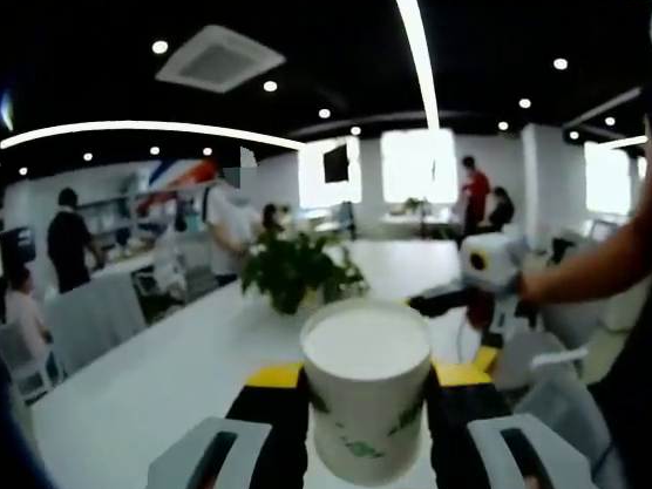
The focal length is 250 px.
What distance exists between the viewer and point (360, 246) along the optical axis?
6.174ft

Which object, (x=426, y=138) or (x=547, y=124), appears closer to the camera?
(x=547, y=124)

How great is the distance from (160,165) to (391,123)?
17.232 ft

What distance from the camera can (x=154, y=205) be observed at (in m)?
4.24

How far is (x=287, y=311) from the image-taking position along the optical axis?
762 millimetres

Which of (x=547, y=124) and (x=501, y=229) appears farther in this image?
(x=547, y=124)

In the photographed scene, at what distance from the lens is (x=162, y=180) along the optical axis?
4445mm

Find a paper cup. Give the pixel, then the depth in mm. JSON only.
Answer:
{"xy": [365, 398], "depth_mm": 72}

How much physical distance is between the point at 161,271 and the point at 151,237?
2690 millimetres

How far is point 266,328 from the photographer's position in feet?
2.61

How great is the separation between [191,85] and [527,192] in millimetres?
5701

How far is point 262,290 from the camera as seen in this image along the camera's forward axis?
0.81 metres

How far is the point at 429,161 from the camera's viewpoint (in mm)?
4931

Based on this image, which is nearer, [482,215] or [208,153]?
[482,215]

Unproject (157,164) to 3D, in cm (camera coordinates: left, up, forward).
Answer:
(368.6, 173.1, 430.0)

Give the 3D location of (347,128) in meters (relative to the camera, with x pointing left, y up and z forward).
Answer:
(-0.434, 2.694, 5.355)

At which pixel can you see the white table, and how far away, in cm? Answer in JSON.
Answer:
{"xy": [171, 380], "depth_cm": 51.9}

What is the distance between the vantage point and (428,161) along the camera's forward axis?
16.223 feet

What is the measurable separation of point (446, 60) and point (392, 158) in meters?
3.07
